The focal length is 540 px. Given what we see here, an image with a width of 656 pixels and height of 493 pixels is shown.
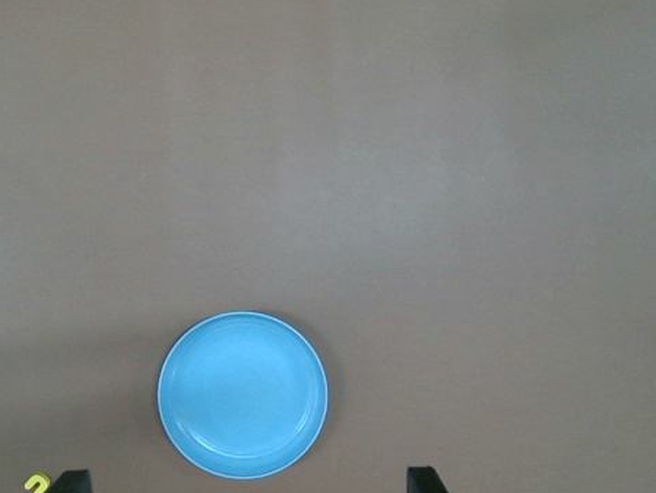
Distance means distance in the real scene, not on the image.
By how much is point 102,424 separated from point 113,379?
0.058 meters

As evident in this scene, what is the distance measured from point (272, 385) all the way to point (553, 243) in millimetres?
379

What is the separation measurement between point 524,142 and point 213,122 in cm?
37.2

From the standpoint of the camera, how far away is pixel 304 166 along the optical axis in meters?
0.643

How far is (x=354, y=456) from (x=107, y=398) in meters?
0.308

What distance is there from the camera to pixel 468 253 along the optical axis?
0.658 m

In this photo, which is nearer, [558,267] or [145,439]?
[145,439]

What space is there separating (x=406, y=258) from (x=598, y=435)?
32.4 cm

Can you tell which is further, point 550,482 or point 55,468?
point 550,482

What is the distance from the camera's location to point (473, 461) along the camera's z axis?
0.652 metres

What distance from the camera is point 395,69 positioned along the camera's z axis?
65.5 cm

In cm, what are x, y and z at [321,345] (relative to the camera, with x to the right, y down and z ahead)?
(-0.9, 12.0, 63.9)

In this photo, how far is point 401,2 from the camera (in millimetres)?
658

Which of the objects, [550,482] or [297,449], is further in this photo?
[550,482]

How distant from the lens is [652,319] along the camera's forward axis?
676 millimetres

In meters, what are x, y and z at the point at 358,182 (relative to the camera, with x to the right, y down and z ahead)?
(0.035, -0.075, 0.648)

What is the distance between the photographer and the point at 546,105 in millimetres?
670

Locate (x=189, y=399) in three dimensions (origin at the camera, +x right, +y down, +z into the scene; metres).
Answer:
(-0.165, 0.183, 0.617)

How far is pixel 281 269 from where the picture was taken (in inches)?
25.09

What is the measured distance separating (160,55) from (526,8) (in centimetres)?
43.8

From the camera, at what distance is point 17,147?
24.15 inches
